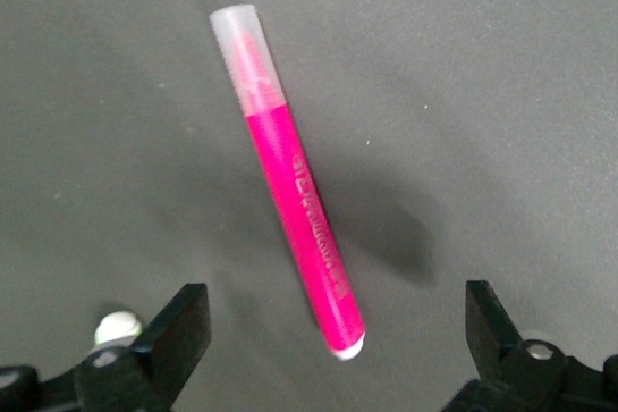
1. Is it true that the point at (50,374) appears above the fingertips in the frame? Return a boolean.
False
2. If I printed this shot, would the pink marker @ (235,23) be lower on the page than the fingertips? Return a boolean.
False
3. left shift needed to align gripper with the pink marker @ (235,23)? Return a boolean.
True
